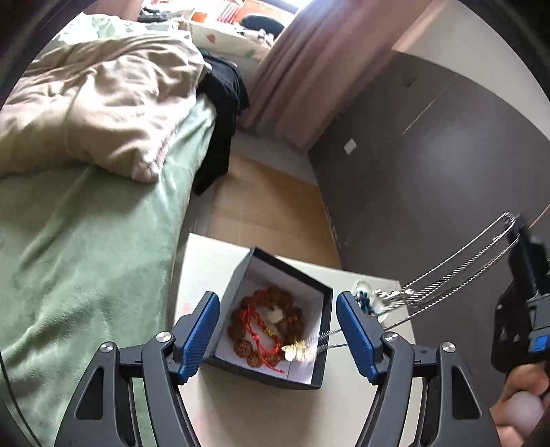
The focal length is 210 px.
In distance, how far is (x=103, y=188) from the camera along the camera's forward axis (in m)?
0.198

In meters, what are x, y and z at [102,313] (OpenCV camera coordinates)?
(-0.162, 0.069, 0.138)

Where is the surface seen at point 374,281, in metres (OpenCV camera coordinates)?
(0.189, 0.082, 0.374)

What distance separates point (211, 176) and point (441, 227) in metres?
0.974

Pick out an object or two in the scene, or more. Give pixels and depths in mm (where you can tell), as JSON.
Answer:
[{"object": "cream tabletop", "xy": [206, 261], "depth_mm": 232}, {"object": "red cord", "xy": [266, 323]}, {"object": "pale gold pendant", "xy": [295, 350], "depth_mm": 196}]

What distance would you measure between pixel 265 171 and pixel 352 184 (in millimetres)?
511

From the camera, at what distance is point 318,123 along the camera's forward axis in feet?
4.454

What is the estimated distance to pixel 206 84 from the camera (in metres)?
0.457

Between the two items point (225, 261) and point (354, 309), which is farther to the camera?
point (225, 261)

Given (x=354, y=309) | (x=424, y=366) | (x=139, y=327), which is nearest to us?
(x=424, y=366)

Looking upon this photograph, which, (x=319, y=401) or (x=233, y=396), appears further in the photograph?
(x=319, y=401)

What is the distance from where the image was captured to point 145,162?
0.218 metres

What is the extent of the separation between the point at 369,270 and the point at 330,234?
0.345m

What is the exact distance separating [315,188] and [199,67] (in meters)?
1.111

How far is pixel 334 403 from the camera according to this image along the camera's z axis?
7.85 inches

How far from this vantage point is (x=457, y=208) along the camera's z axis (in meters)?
0.563

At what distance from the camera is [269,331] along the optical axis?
21.5 cm

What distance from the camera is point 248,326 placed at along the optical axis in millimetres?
197
